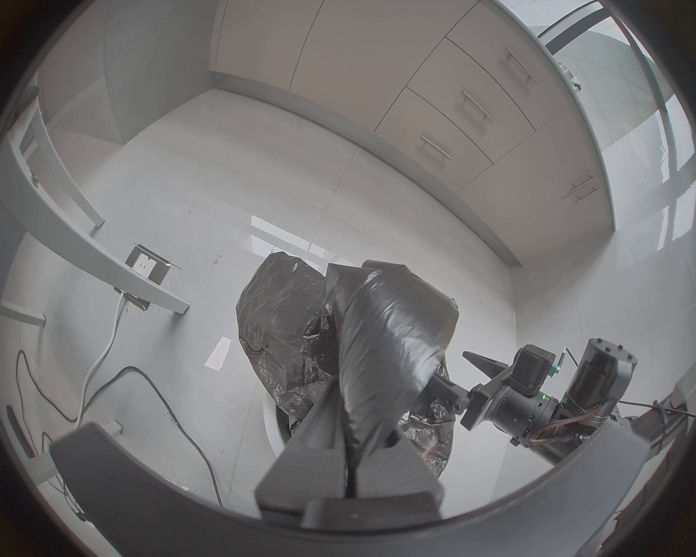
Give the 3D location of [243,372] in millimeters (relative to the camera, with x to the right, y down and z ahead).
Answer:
(-211, 191, 326)

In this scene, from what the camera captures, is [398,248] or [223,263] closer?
[223,263]

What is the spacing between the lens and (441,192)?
0.81 metres

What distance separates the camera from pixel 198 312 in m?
0.32

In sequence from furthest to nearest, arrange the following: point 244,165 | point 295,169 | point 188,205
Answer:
point 295,169 > point 244,165 > point 188,205

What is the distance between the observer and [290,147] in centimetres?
56.7

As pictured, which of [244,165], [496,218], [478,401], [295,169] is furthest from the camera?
[496,218]

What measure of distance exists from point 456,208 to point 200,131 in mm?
1166

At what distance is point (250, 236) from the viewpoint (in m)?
0.42

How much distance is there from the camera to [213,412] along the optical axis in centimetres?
27.1

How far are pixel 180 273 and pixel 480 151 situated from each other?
3.348ft

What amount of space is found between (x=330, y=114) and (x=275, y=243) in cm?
61.2

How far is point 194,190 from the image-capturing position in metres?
0.39

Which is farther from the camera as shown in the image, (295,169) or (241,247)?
(295,169)

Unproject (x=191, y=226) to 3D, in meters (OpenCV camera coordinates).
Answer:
(-0.373, -0.124, 0.362)

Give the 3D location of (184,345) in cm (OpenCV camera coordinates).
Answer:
(-32.6, 13.5, 28.9)

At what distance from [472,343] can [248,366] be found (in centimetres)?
78.2

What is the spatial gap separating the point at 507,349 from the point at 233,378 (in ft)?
3.99

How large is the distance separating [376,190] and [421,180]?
0.30m

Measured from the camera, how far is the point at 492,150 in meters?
0.51

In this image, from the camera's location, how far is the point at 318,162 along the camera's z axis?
1.957 feet

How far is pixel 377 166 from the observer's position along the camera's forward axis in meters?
0.74

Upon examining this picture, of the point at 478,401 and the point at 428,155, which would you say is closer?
the point at 478,401
